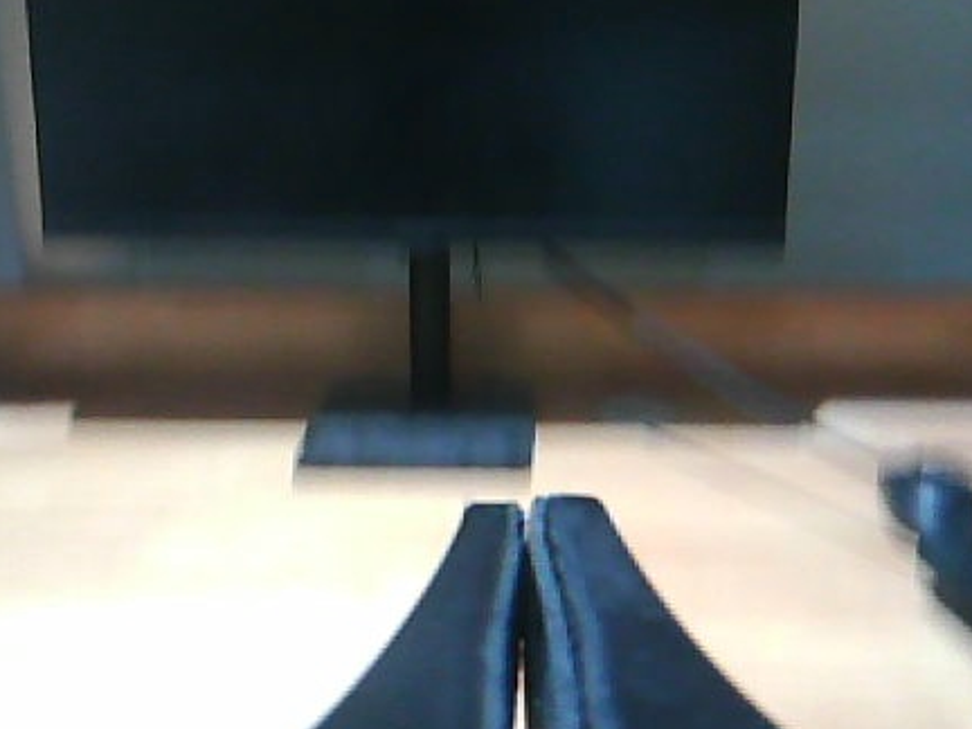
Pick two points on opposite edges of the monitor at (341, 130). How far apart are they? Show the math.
Actual size ≈ 55.9 cm
Endpoints: (34, 130), (790, 130)
Size in the image = 790 - 34 = 756 px
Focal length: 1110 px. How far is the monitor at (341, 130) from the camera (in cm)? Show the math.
Distance from the camera = focal length · actual size / size in the image = 1110 · 55.9 / 756 = 82.1 cm
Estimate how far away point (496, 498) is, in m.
0.766
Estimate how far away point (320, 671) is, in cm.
56.8
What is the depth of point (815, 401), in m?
0.972
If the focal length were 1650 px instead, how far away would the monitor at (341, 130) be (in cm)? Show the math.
Distance from the camera = focal length · actual size / size in the image = 1650 · 55.9 / 756 = 122.0 cm
